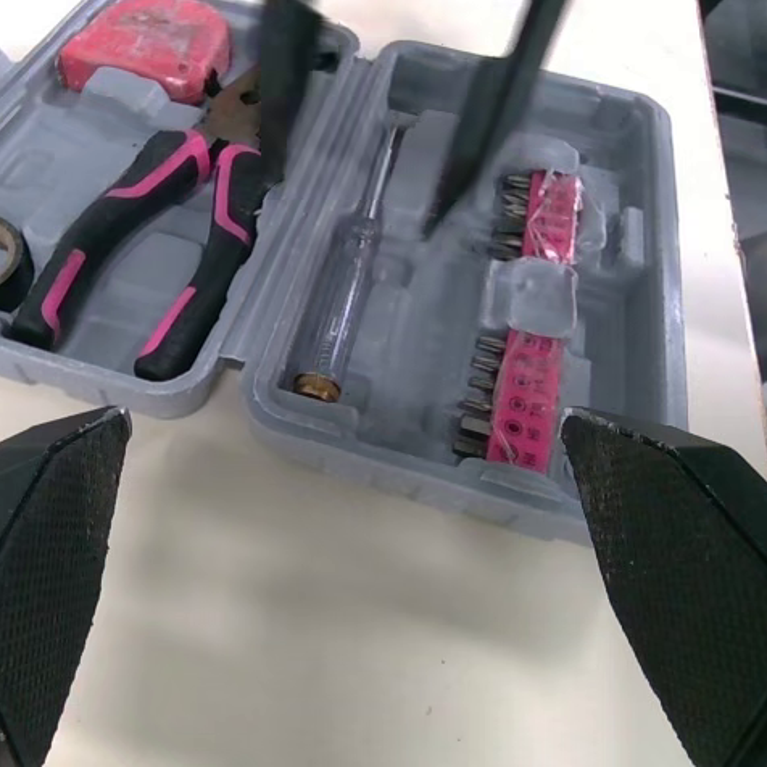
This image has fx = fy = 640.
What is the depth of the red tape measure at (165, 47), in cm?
25.5
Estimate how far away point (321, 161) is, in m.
0.22
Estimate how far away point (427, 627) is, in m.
0.16
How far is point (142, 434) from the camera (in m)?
0.18
